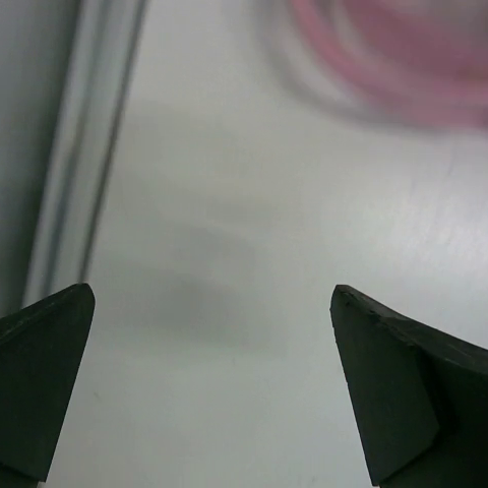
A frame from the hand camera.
Right now, the pink headphones is 7.0 in from the gripper tips.
